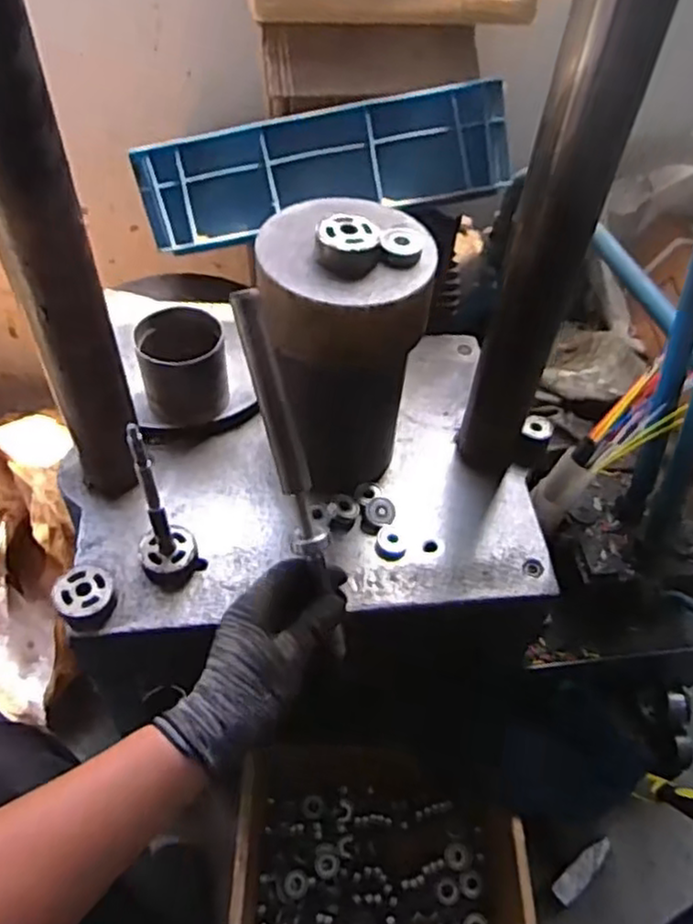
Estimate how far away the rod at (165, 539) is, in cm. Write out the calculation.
Edges: (136, 424), (172, 590)
True size ≈ 14.5 cm
Apparent size = sqrt((172 - 136)^2 + (590 - 424)^2) = 170 px
Focal length ≈ 700 px
Distance from the camera = focal length * true size / apparent size = 700 * 14.5 / 170 = 59.7 cm
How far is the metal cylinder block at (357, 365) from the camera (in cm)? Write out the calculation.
Edges: (345, 198), (345, 494)
True size ≈ 27.9 cm
Apparent size = 494 - 198 = 296 px
Distance from the camera = focal length * true size / apparent size = 700 * 27.9 / 296 = 66.0 cm
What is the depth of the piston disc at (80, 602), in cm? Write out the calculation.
Edges: (83, 565), (83, 632)
True size ≈ 5.9 cm
Apparent size = 632 - 565 = 67 px
Distance from the camera = focal length * true size / apparent size = 700 * 5.9 / 67 = 61.6 cm
